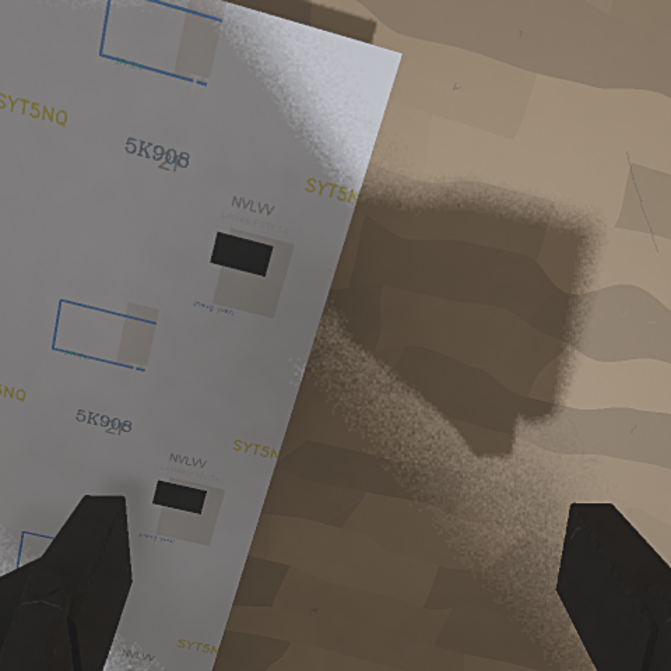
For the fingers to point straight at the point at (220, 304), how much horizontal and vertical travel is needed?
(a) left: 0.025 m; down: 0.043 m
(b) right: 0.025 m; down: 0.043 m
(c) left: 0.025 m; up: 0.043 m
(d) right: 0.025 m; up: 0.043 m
c
